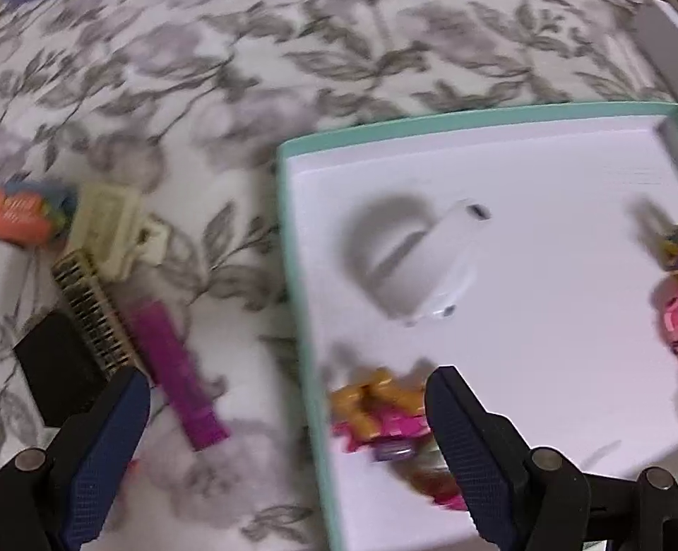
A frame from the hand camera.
Question: Tell me the distance between the camera and the teal-rimmed white tray seen at 533,113.
Answer: 22 cm

Question: I want to know how far the purple strip seen at 179,373 is from the camera.
Answer: 20 cm

Question: How long would a straight line from the teal-rimmed white tray seen at 533,113 to the blurred pink-and-yellow toy seen at 380,411 be?
Answer: 18 cm

Question: How far is the white case seen at 427,267 away from the comb seen at 91,313?
Answer: 16 cm

Question: What's the depth to the white case seen at 427,267?
Answer: 18 cm

Question: How far away does the comb seen at 91,313 sit from the point where this was shot?
Answer: 19 cm

Question: Measure the spot at pixel 575,374 to the purple strip seen at 179,373, straight line.
Answer: 20 cm

Question: closer one? the spot at pixel 108,470 / the blurred pink-and-yellow toy seen at 380,411
Answer: the spot at pixel 108,470

